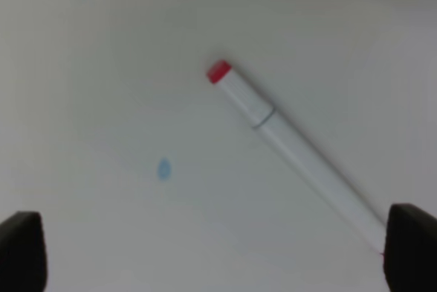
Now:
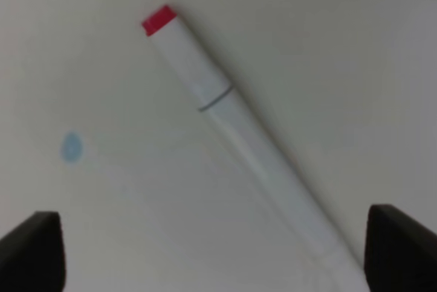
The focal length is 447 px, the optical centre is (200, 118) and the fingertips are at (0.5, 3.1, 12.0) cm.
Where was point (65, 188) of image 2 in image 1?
[159, 201]
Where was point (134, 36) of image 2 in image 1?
[200, 84]
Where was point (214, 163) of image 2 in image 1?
[268, 167]
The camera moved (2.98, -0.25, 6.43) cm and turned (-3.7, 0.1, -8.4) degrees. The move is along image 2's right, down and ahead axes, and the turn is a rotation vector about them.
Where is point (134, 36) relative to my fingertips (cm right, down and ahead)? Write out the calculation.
Match in image 1: (200, 84)
Lens distortion: small
Corrected for the turn = (200, 84) rotated by (3.7, -0.1, 8.4) degrees = (206, 55)
Disparity in x = 206 - 134 = 72 px
Pixels from centre = 206 - 200 = 6 px
Depth = (focal length * move right - pixels from centre * move ahead) / disparity = (447 * 2.98 - 6 * 6.43) / 72 = (1332.06 - 38.58) / 72 = 1293.48 / 72 = 18.0 cm
Right of the camera = (x - centre x) * depth / focal length = (134 - 200) * 18.0 / 447 = -2.7 cm
Down from the camera = (y - centre y) * depth / focal length = (36 - 118) * 18.0 / 447 = -3.3 cm
Offset = (right, down, depth) - fingertips = (-2.7, -3.3, 18.0) - (0.5, 3.1, 12.0) = (-3.2, -6.4, 6.0) cm
If I closed now, would that point be between the fingertips? no
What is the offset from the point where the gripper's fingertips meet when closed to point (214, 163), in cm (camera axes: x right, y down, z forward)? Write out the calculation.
Match in image 1: (268, 167)
Lens distortion: small
Corrected for the turn = (268, 167) rotated by (3.7, -0.1, 8.4) degrees = (261, 147)
Disparity in x = 261 - 214 = 47 px
Pixels from centre = 261 - 200 = 61 px
Depth = (focal length * move right - pixels from centre * move ahead) / disparity = (447 * 2.98 - 61 * 6.43) / 47 = (1332.06 - 392.23) / 47 = 939.83 / 47 = 20.0 cm
Right of the camera = (x - centre x) * depth / focal length = (214 - 200) * 20.0 / 447 = 0.6 cm
Down from the camera = (y - centre y) * depth / focal length = (163 - 118) * 20.0 / 447 = 2.0 cm
Offset = (right, down, depth) - fingertips = (0.6, 2.0, 20.0) - (0.5, 3.1, 12.0) = (0.1, -1.1, 8.0) cm
If I closed now, would that point be between the fingertips? no
